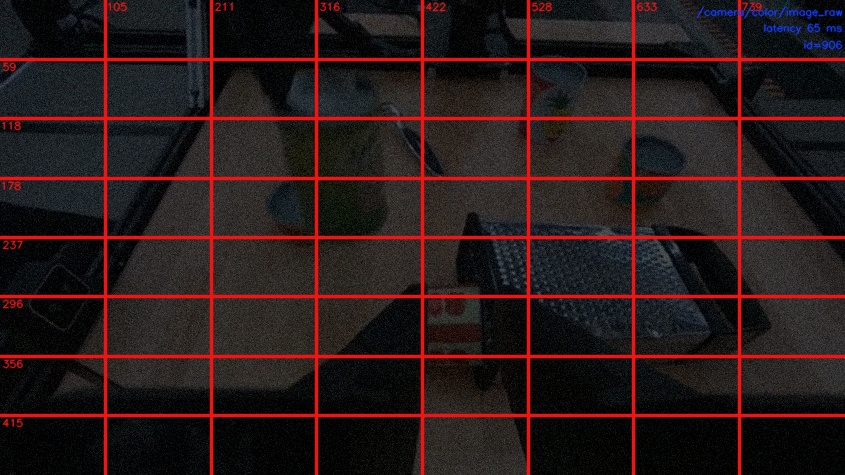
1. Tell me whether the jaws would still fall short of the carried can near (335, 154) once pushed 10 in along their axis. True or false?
false
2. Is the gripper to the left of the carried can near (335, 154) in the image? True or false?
false
